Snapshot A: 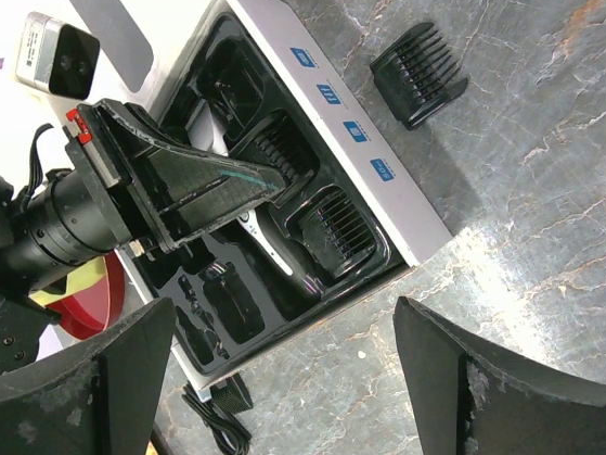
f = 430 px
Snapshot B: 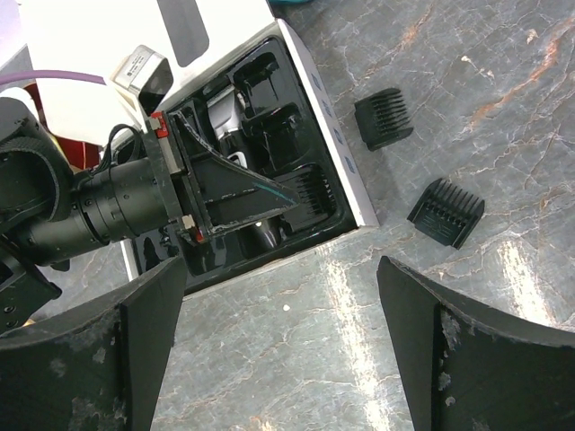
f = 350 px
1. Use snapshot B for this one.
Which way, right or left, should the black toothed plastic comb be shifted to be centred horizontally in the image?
Left.
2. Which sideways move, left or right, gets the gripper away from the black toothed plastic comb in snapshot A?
Left.
